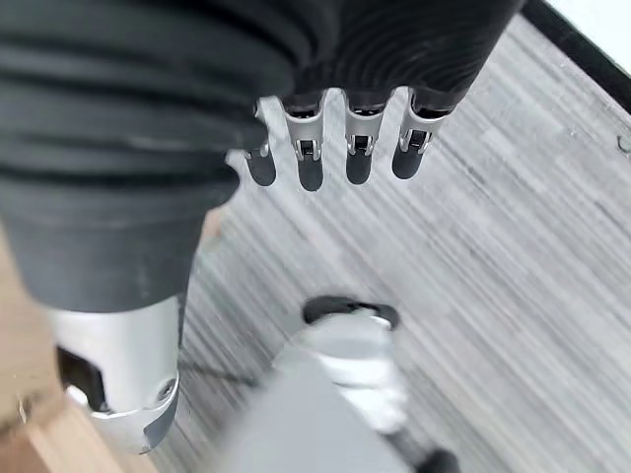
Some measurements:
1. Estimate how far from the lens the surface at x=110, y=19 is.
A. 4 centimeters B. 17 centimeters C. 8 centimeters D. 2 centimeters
A
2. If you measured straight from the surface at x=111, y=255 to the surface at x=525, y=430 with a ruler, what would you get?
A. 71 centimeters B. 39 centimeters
A
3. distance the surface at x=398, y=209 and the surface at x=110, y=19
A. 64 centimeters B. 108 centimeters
A
